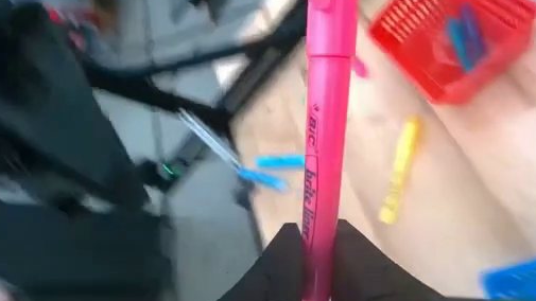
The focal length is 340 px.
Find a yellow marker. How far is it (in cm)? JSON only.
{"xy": [408, 140], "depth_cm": 41.8}
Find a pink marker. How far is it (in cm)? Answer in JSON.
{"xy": [332, 1], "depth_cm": 7.4}
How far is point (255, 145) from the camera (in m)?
0.655
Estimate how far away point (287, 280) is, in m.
0.067
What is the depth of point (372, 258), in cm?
7.8
